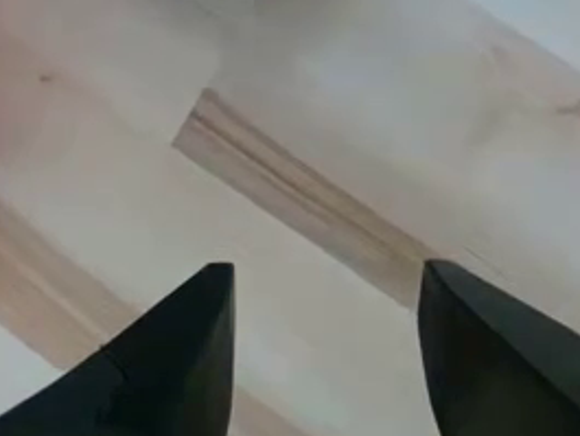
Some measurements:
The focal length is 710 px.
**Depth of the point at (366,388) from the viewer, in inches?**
9.1 inches or so.

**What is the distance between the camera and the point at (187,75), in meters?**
Close to 0.227 meters.

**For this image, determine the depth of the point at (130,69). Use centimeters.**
It's 23.0 centimeters away.

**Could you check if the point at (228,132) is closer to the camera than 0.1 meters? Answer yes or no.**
no

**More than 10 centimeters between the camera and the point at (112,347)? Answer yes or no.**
no

